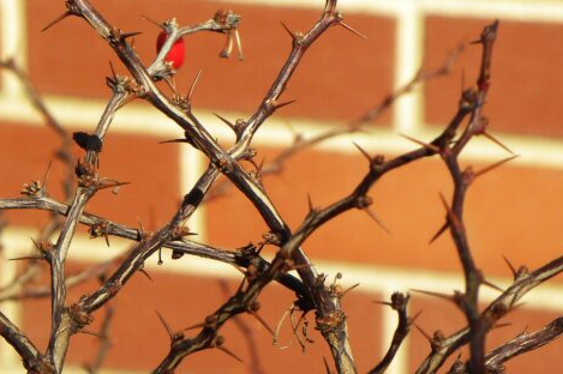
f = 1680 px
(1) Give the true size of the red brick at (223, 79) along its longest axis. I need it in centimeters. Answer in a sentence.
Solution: Tip to tip, the red brick at (223, 79) measures about 18.9 cm.
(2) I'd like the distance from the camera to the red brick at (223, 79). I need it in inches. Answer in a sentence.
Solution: Seen from the camera, the red brick at (223, 79) lies at a depth of 34.9 in.
